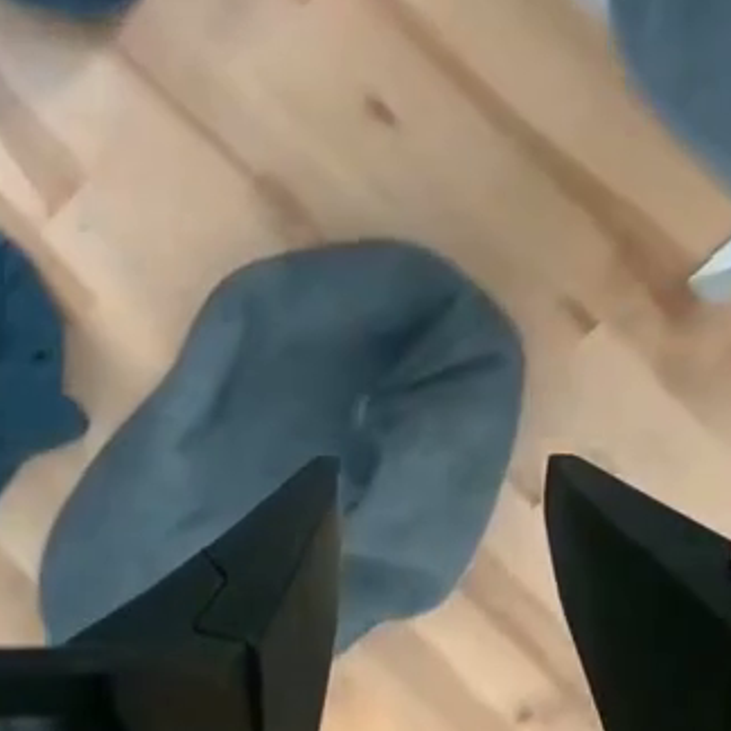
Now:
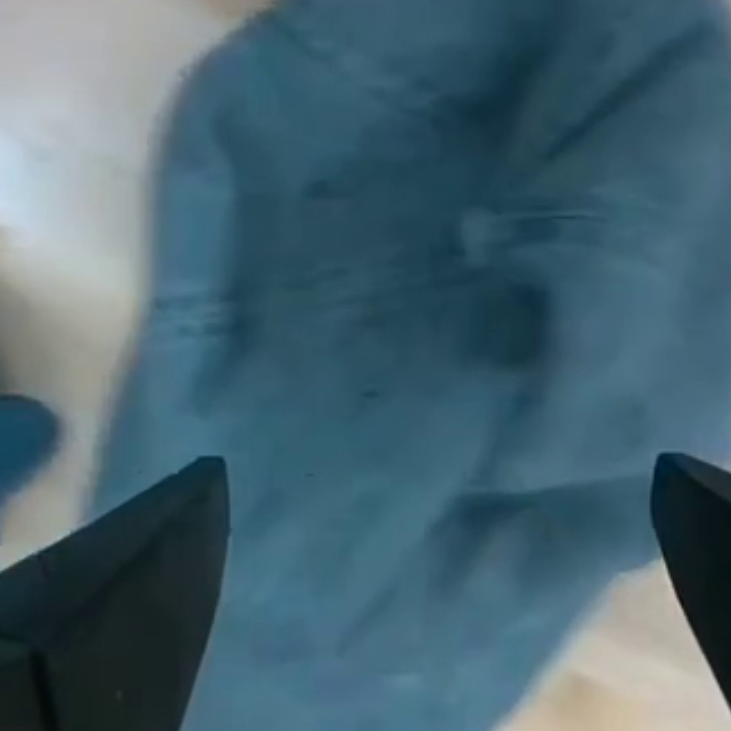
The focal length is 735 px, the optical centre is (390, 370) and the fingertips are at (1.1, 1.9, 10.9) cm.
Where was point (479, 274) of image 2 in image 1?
[353, 432]
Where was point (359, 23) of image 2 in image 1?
[336, 282]
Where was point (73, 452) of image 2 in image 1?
[86, 443]
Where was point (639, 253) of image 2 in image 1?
[430, 456]
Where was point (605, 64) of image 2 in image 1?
[447, 353]
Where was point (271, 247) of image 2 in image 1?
[252, 373]
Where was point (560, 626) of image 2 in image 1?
[344, 644]
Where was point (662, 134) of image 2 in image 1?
[458, 404]
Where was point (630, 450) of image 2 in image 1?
[397, 550]
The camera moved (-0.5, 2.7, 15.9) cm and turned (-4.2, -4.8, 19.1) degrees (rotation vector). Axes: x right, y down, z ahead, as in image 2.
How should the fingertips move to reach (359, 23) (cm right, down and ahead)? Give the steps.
Match in image 1: (336, 282)
Lens distortion: small
With the camera's turn undone = (336, 282) rotated by (4.2, 4.8, -19.1) degrees = (361, 241)
Parallax in y = 241 - 23 = 218 px
Pixels from centre = 241 - 370 = -129 px
Depth = (focal length * move down - pixels from centre * move ahead) / parallax = (735 * 2.7 - (-129) * 15.9) / 218 = (1984.5 - (-2051.1)) / 218 = 4035.6 / 218 = 18.5 cm
Right of the camera = (x - centre x) * depth / focal length = (359 - 390) * 18.5 / 735 = -0.8 cm
Down from the camera = (y - centre y) * depth / focal length = (23 - 370) * 18.5 / 735 = -8.7 cm
From the fingertips = (right, down, depth) - fingertips = (-0.8, -8.7, 18.5) - (1.1, 1.9, 10.9) = (-1.9, -10.6, 7.6) cm
Between the fingers? no
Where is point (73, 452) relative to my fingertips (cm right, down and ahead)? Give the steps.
Match in image 1: (86, 443)
Lens distortion: small
With the camera's turn undone = (86, 443) rotated by (4.2, 4.8, -19.1) degrees = (187, 470)
Parallax in x = 187 - 73 = 114 px
Pixels from centre = 187 - 390 = -203 px
Depth = (focal length * move right - pixels from centre * move ahead) / parallax = (735 * (-0.5) - (-203) * 15.9) / 114 = (-367.5 - (-3227.7)) / 114 = 2860.2 / 114 = 25.1 cm
Right of the camera = (x - centre x) * depth / focal length = (73 - 390) * 25.1 / 735 = -10.8 cm
Down from the camera = (y - centre y) * depth / focal length = (452 - 370) * 25.1 / 735 = 2.8 cm
From the fingertips = (right, down, depth) - fingertips = (-10.8, 2.8, 25.1) - (1.1, 1.9, 10.9) = (-11.9, 0.9, 14.2) cm
Between the fingers? no
